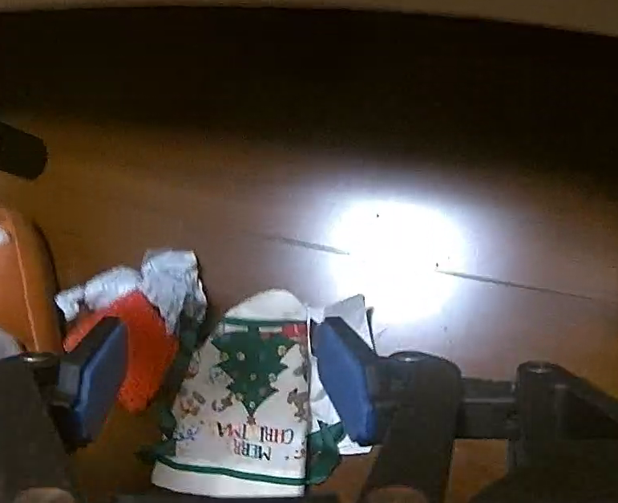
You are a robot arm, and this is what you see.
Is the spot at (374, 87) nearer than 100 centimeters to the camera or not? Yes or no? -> yes
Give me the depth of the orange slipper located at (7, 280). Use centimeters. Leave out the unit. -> 53.0
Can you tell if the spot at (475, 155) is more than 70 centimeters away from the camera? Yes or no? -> no
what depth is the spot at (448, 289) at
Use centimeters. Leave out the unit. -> 48.4
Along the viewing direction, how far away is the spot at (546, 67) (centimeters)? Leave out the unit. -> 50.1
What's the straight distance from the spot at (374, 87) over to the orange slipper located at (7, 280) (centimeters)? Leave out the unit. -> 39.5
